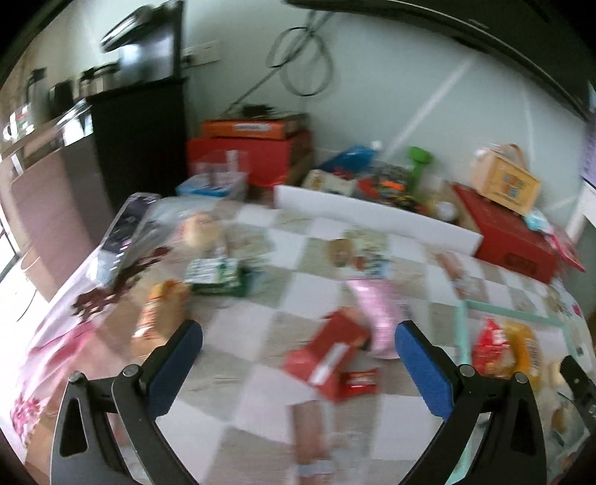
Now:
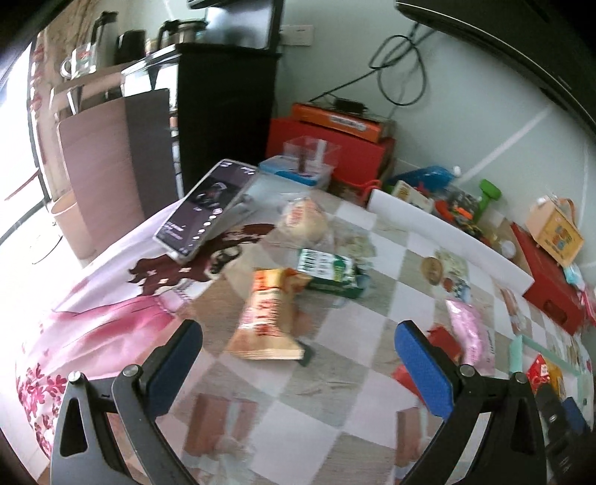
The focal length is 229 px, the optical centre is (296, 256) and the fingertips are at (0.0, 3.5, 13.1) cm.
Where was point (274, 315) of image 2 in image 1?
[153, 320]
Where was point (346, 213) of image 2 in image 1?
[246, 215]
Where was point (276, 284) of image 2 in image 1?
[156, 295]
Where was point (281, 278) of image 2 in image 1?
[161, 290]
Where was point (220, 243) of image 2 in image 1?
[135, 268]
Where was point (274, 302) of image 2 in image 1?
[154, 310]
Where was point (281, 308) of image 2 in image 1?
[160, 314]
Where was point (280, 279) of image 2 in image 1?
[160, 291]
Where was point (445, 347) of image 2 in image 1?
[344, 331]
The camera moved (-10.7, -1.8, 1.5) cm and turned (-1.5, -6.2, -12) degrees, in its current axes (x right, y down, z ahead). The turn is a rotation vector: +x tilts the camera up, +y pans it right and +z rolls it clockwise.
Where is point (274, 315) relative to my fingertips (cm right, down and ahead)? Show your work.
Same point in image 1: (153, 320)
Lens distortion: too large to triangulate
Estimated depth ~ 17.8 cm
Right of the camera = (x - centre x) * depth / focal length = (274 - 296) * 17.8 / 229 = -1.7 cm
Down from the camera = (y - centre y) * depth / focal length = (315 - 256) * 17.8 / 229 = 4.6 cm
Offset = (right, down, depth) - fingertips = (-1.7, 4.6, 17.8) - (0.0, 3.5, 13.1) = (-1.7, 1.1, 4.7) cm
Between the fingers? no
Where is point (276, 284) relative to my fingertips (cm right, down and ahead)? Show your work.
Same point in image 1: (156, 295)
Lens distortion: too large to triangulate
Estimated depth ~ 20.0 cm
Right of the camera = (x - centre x) * depth / focal length = (276 - 296) * 20.0 / 229 = -1.7 cm
Down from the camera = (y - centre y) * depth / focal length = (284 - 256) * 20.0 / 229 = 2.4 cm
Offset = (right, down, depth) - fingertips = (-1.7, 2.4, 20.0) - (0.0, 3.5, 13.1) = (-1.7, -1.1, 6.9) cm
Between the fingers? no
